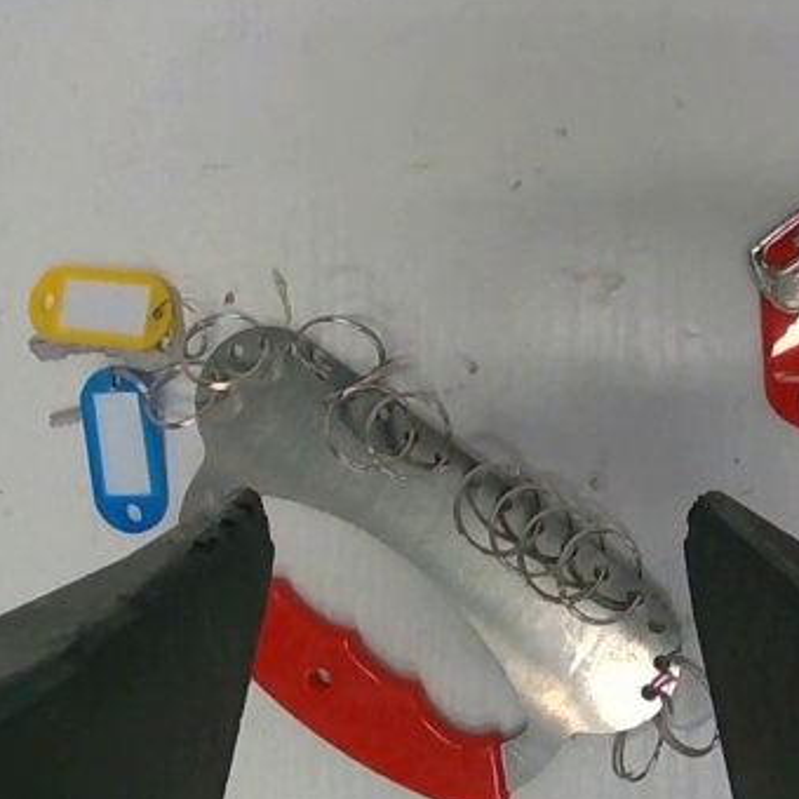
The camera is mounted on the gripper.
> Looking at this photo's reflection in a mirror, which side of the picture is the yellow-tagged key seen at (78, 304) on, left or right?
Right.
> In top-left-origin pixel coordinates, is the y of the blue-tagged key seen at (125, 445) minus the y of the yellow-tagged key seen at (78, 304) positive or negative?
Positive.
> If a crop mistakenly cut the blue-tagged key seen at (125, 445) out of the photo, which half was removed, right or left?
Left.
